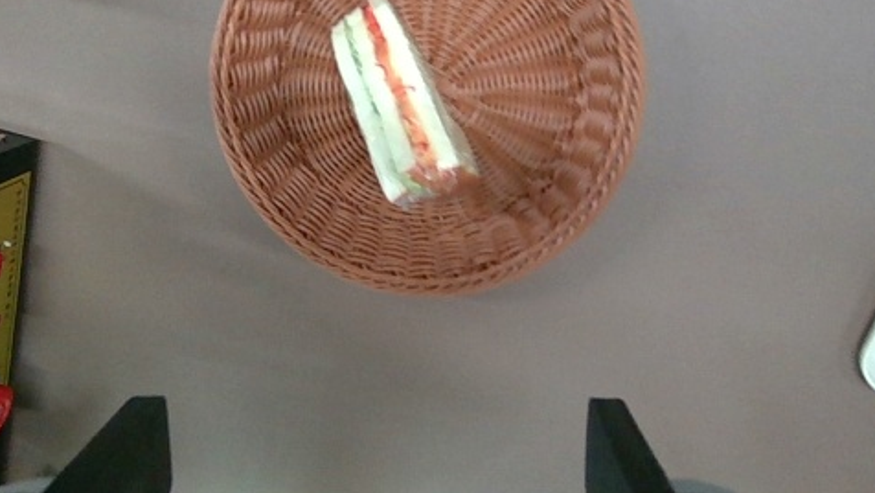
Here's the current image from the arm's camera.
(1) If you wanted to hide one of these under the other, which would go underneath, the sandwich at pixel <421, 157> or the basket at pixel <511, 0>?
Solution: the sandwich
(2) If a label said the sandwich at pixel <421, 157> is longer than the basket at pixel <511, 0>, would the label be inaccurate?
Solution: yes
